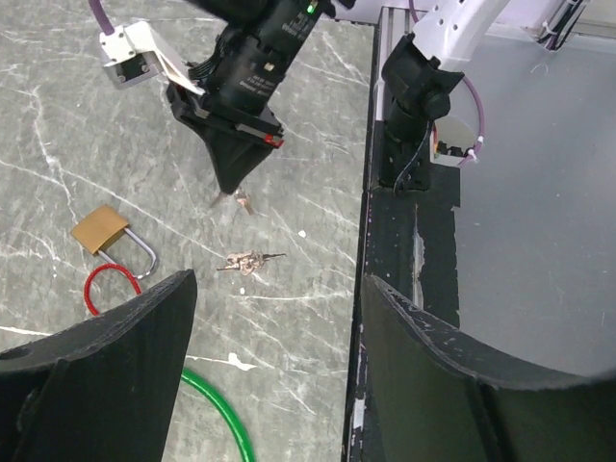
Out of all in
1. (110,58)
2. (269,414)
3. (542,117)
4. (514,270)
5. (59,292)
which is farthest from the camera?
(542,117)

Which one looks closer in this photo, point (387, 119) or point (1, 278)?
point (1, 278)

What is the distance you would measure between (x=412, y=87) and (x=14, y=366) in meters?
0.505

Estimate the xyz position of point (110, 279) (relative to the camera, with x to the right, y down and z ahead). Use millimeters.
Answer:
(-239, 59, 492)

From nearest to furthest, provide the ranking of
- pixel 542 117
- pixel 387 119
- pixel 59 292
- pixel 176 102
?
pixel 176 102, pixel 59 292, pixel 387 119, pixel 542 117

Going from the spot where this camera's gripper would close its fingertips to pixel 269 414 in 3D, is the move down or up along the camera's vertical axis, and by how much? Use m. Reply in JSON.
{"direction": "down", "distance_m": 0.177}

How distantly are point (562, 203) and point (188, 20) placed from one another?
662 mm

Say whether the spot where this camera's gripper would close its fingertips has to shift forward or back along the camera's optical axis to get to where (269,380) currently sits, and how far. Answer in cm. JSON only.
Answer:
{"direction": "forward", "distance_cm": 30.5}

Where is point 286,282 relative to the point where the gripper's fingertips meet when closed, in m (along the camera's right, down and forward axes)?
(-0.016, 0.044, 0.358)

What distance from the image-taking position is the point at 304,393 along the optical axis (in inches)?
17.73

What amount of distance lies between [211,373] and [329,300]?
0.521ft

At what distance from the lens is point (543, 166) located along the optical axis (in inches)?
24.14

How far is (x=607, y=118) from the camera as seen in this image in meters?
0.667

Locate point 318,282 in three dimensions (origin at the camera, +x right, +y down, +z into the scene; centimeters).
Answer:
(1.2, 6.3, 51.0)

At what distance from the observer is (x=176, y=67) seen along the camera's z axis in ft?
1.069

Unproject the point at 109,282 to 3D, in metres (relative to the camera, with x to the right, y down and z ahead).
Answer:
(-0.239, 0.062, 0.490)

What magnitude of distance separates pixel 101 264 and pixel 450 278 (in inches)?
16.99

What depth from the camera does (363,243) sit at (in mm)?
546

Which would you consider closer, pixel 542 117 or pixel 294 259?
pixel 294 259

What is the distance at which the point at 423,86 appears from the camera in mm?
487

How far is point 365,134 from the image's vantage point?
0.621 meters

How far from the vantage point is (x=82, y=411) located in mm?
70

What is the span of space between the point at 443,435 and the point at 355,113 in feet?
2.004

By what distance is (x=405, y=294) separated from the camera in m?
0.510

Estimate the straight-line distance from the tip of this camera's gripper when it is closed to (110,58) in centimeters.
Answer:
25.2

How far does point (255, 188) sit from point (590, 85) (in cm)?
58.6

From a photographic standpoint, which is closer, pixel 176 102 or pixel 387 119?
pixel 176 102
